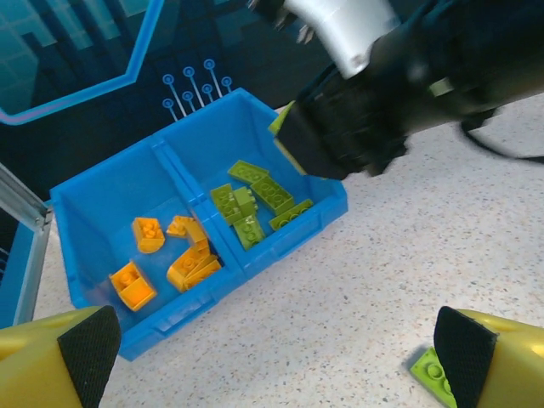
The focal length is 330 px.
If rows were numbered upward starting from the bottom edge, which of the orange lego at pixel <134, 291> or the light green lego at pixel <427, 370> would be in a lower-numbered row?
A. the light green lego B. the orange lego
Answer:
A.
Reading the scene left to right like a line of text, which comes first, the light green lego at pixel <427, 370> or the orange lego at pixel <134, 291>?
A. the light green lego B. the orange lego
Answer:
B.
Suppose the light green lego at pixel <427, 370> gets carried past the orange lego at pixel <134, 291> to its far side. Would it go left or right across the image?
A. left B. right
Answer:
A.
